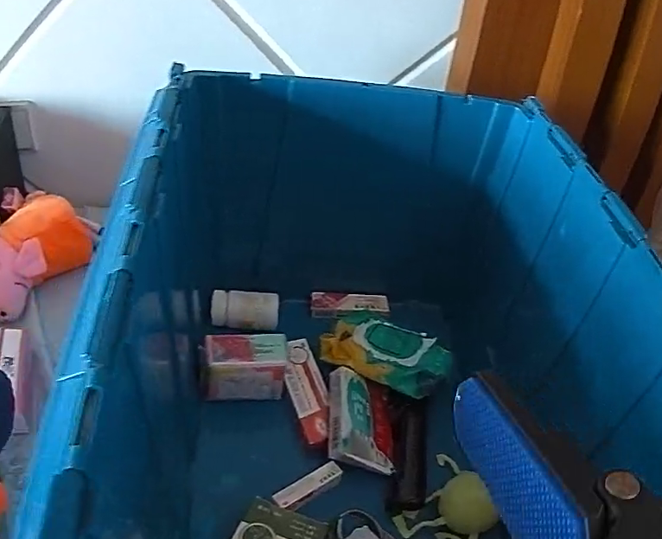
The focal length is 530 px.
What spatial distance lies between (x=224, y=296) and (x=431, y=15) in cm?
49.7

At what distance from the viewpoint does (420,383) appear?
1.851ft

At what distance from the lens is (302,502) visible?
48.6 cm

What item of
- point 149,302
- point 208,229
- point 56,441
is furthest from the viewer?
point 208,229

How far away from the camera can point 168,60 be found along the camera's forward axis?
670 mm

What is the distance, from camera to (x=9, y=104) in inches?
25.24

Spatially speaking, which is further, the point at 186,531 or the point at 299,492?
the point at 299,492

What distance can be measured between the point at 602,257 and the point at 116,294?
39.1cm

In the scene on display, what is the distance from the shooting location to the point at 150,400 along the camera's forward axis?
0.31 metres

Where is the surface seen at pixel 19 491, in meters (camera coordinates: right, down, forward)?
(-0.297, 0.233, 0.433)

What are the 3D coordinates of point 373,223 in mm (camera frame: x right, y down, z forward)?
(52, -55, 644)

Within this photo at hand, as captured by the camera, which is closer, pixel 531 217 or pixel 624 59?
pixel 531 217

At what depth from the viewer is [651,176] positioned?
0.82 meters

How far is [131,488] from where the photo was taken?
25.6 centimetres

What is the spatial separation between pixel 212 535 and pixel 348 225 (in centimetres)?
38.1

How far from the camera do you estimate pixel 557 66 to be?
0.65 meters

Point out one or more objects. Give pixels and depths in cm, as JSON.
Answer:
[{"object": "blue crate", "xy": [92, 412], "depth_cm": 20.7}]

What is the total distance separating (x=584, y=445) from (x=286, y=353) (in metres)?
0.32
